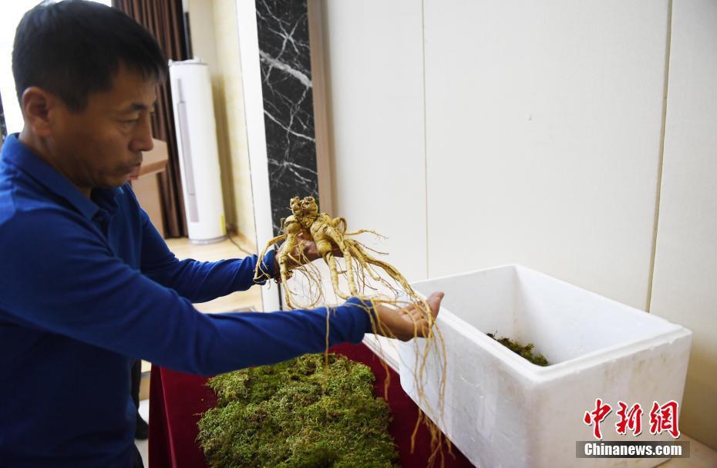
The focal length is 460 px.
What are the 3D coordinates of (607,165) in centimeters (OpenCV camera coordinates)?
(59, -16, 109)

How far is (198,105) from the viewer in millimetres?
5016

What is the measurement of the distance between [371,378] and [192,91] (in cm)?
455

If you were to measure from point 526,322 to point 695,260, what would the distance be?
452mm

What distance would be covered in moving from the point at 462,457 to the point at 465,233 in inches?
32.1

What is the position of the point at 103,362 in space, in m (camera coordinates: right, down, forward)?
(-0.48, 0.24, 0.87)

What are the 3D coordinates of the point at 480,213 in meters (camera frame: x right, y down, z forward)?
(0.40, -0.07, 1.52)

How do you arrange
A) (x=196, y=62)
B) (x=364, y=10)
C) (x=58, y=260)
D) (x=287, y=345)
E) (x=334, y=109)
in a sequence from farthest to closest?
1. (x=196, y=62)
2. (x=334, y=109)
3. (x=364, y=10)
4. (x=287, y=345)
5. (x=58, y=260)

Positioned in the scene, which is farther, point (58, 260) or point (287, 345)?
point (287, 345)

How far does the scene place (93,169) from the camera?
803 mm

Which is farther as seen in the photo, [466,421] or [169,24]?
[169,24]

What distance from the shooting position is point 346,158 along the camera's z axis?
2.57m

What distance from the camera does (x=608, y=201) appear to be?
43.0 inches

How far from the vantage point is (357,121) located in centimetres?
237

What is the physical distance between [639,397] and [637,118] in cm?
58

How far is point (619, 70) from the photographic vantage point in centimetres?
102

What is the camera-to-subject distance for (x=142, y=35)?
777 millimetres

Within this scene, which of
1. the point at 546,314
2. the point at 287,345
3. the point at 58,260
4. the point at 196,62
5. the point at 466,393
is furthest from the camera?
the point at 196,62

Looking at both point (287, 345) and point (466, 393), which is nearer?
point (287, 345)

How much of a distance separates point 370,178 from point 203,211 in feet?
11.1

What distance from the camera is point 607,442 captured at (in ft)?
2.71

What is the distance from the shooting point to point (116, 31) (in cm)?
73

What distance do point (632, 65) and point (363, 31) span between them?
56.9 inches
